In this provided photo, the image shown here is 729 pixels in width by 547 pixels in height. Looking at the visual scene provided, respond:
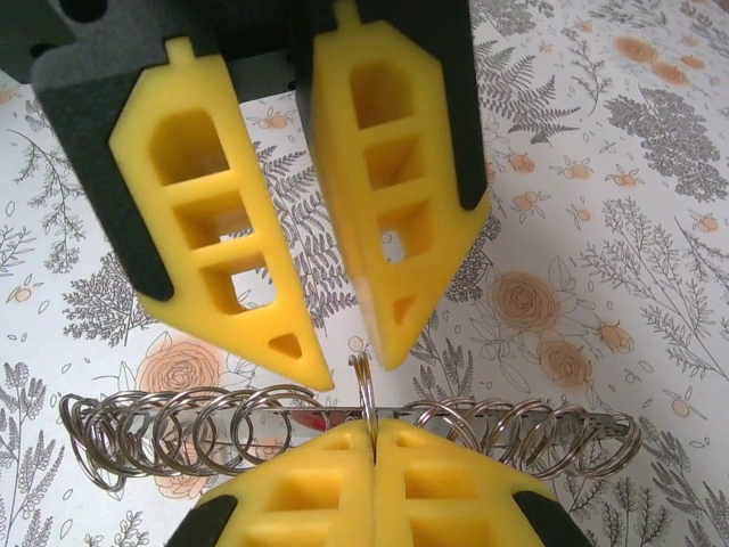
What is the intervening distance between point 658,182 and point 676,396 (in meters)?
0.169

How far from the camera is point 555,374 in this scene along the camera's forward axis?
0.242 m

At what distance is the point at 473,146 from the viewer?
0.080 m

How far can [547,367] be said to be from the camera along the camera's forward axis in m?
0.243

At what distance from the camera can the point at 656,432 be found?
230 millimetres

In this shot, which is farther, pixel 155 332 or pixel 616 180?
pixel 616 180

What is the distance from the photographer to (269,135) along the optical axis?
317 millimetres

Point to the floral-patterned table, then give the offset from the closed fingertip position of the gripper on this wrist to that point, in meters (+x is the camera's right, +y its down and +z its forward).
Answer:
(592,262), offset (0.143, -0.042, 0.191)

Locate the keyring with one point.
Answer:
(171, 439)

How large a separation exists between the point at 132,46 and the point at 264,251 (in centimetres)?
3.6

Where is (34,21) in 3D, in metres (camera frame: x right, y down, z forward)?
(-0.055, -0.042, 0.073)

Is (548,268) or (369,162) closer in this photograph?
(369,162)

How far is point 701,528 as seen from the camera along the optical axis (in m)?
0.208

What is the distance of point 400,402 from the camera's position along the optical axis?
22.6cm

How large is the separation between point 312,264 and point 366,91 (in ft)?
0.622

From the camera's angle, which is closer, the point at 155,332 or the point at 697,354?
the point at 155,332

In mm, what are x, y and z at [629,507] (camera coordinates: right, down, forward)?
(125, 112, 210)

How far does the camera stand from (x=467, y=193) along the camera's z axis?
8.2 centimetres

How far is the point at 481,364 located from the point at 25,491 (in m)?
0.220
